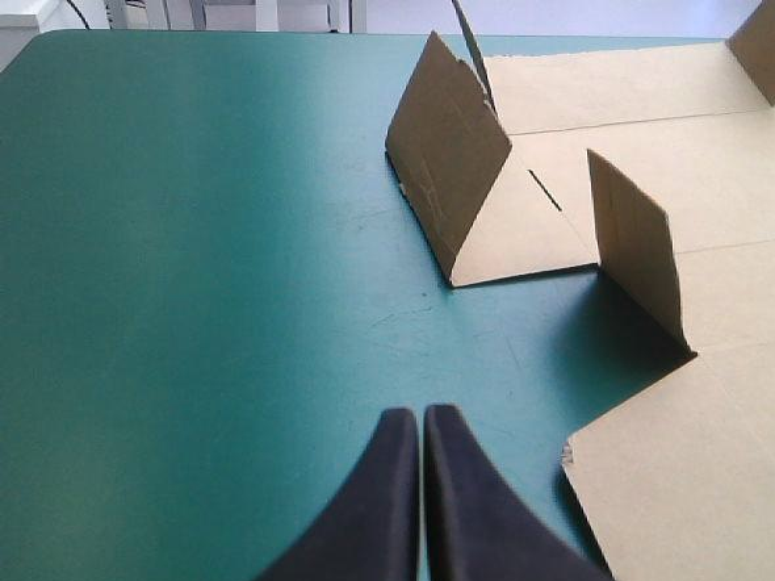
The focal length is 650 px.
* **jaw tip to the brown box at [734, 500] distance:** 9.3 inches
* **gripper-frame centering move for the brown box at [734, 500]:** right 5.7 inches and down 4.9 inches
